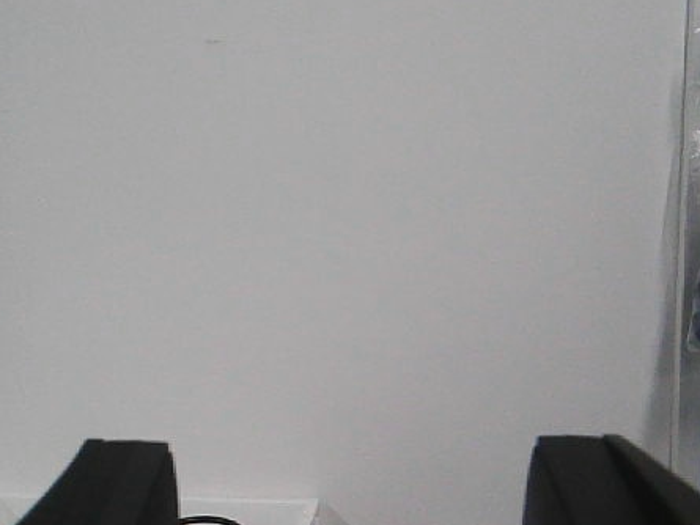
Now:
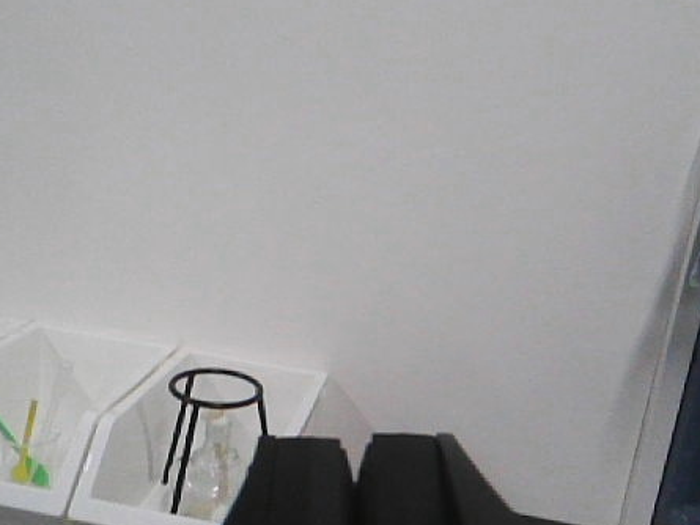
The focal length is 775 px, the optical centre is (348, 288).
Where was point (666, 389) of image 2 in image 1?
[685, 464]
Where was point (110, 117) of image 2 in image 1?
[53, 261]
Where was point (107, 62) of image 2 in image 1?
[44, 206]
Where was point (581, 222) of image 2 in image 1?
[561, 299]
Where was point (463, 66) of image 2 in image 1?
[411, 159]
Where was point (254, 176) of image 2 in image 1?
[211, 301]
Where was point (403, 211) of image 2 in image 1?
[373, 314]
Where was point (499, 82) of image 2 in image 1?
[451, 169]
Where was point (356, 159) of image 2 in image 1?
[316, 268]
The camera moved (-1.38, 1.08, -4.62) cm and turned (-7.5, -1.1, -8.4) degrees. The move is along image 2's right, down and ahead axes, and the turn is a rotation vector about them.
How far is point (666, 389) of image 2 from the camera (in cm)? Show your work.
In image 1: (685, 464)
Lens distortion: small
Corrected for the turn = (685, 464) rotated by (7.5, 1.1, 8.4) degrees = (673, 408)
Shift in y = 408 − 389 = 19 px
Pixels from centre = 408 − 288 = 120 px
Depth = (focal length × move down − pixels from centre × move ahead) ÷ shift = (775 × 1.08 − 120 × (-4.62)) ÷ 19 = (837 − (-554.4)) ÷ 19 = 1391.4 ÷ 19 = 73.2 cm
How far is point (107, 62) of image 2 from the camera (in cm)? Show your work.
In image 1: (44, 206)
Lens distortion: small
Corrected for the turn = (44, 206) rotated by (7.5, 1.1, 8.4) degrees = (76, 59)
Shift in x = 76 − 107 = -31 px
Pixels from centre = 76 − 348 = -272 px
Depth = (focal length × move right − pixels from centre × move ahead) ÷ shift = (775 × (-1.38) − (-272) × (-4.62)) ÷ (-31) = (-1069.5 − 1256.64) ÷ (-31) = -2326.14 ÷ (-31) = 75.0 cm
